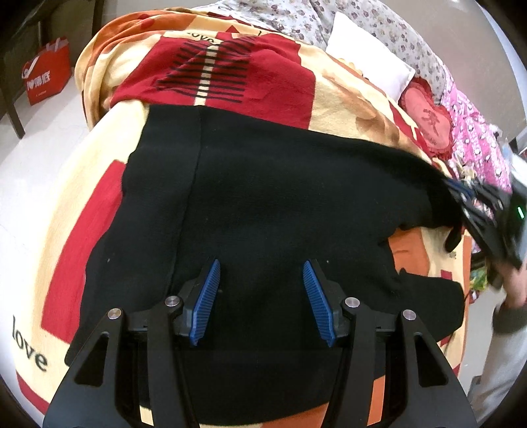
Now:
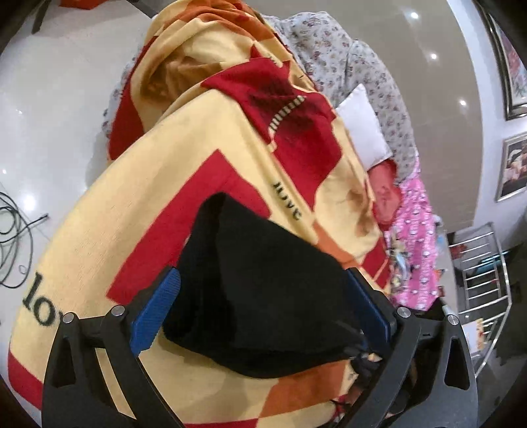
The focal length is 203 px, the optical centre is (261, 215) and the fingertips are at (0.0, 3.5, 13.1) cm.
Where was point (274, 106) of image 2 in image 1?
[192, 73]
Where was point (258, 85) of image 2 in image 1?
[164, 66]
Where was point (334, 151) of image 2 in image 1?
[300, 78]
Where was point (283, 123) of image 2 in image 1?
[214, 84]
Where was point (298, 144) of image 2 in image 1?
[246, 95]
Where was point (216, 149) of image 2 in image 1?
[112, 162]
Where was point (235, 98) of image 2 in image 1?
[134, 96]
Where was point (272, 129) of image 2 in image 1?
[202, 97]
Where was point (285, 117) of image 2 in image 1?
[212, 77]
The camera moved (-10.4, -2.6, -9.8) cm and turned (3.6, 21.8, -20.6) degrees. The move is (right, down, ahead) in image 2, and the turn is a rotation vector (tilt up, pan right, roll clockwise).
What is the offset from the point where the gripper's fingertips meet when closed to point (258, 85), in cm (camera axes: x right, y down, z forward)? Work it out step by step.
Match in image 1: (164, 66)
Lens distortion: too large to triangulate
Depth ≈ 23.9 cm
Right of the camera ≈ -0.4 cm
Down from the camera ≈ -18.0 cm
From the fingertips = (right, down, depth) - fingertips = (-0.4, -18.0, 23.9) - (0.0, 3.5, 13.1) = (-0.4, -21.5, 10.8) cm
Would closing now pinch that exact spot? no
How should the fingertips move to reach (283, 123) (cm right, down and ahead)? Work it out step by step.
Match in image 1: (214, 84)
Lens distortion: large, but it mostly cancels out here
Corrected for the turn = (214, 84) rotated by (-3.6, -21.8, 20.6) degrees = (182, 63)
Shift in x = 182 - 283 = -101 px
Pixels from centre = 182 - 261 = -79 px
Depth = (focal length · move right - pixels from centre · move ahead) / shift = (203 · (-10.4) - (-79) · (-9.8)) / (-101) = (-2111.2 - 774.2) / (-101) = -2885.4 / (-101) = 28.6 cm
Right of the camera ≈ 3.5 cm
Down from the camera ≈ -13.9 cm
From the fingertips = (right, down, depth) - fingertips = (3.5, -13.9, 28.6) - (0.0, 3.5, 13.1) = (3.5, -17.4, 15.5) cm
Would closing now pinch that exact spot? no
